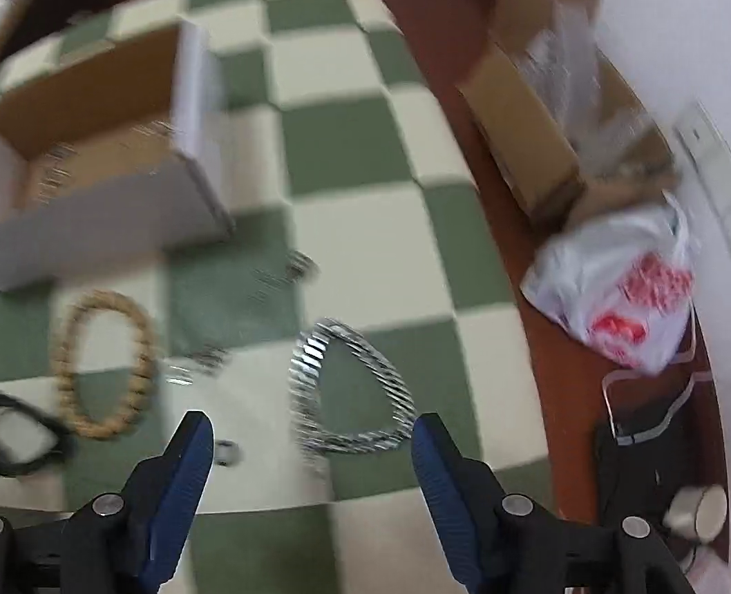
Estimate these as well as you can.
Q: Tell me the distance from the viewpoint to the point at (x=481, y=143). Reply in plain English.
A: 32.2 in, roughly.
Q: is the point at (x=255, y=543) nearer to camera compared to the point at (x=603, y=476)
A: Yes.
Q: Tell which is farther away: the point at (x=110, y=249) or the point at (x=195, y=122). Reply in plain English.
A: The point at (x=110, y=249) is farther.
Q: Is the point at (x=335, y=146) more distant from the camera than 4 in?
A: Yes.
Q: What is the distance between the point at (x=195, y=122) and the point at (x=256, y=380), measured point to point? Reply in plain English.
A: About 5.1 in, straight-line.
Q: Camera-to-point at (x=256, y=380) range? Reply in plain English.
A: About 8.0 in.
